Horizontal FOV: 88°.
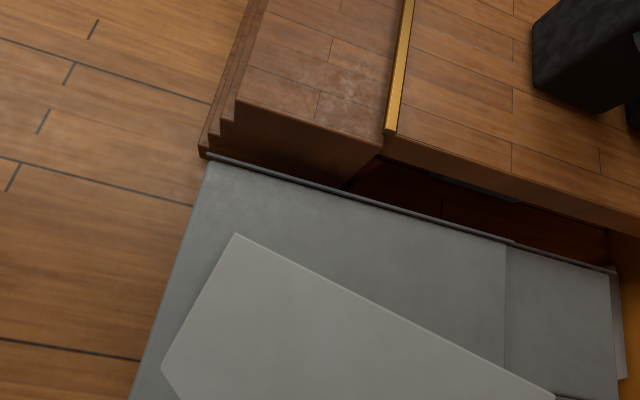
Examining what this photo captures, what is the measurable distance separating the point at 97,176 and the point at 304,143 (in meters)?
0.932

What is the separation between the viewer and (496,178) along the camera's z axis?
1.292m

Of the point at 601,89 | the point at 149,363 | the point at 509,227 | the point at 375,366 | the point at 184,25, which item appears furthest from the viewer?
the point at 509,227

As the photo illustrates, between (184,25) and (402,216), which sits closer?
(402,216)

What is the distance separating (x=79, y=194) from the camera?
1.398 metres

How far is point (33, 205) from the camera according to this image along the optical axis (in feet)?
4.408

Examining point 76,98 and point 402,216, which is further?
point 76,98

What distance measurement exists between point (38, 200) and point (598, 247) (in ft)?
9.882

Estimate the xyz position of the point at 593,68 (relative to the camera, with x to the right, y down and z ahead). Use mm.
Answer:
(1013, -487, 1234)

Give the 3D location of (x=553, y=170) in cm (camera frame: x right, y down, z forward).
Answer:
(91.9, -11.6, 131.0)

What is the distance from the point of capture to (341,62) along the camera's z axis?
3.928 feet

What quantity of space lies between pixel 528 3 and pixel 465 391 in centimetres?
168.8

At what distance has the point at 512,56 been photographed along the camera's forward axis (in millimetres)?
1424

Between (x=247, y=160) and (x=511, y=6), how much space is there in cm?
138.5

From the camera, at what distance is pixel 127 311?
1334mm

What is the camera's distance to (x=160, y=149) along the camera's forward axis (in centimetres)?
153.7

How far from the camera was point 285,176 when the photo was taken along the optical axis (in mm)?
1235

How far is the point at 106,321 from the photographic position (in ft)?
4.285

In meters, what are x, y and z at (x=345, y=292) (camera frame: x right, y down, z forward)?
(0.085, 0.309, 1.111)

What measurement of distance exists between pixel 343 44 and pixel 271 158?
0.526 metres

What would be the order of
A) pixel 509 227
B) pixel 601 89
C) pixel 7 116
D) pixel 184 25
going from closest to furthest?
1. pixel 601 89
2. pixel 7 116
3. pixel 184 25
4. pixel 509 227

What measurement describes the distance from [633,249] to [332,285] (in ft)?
6.589

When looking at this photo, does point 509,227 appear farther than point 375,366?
Yes
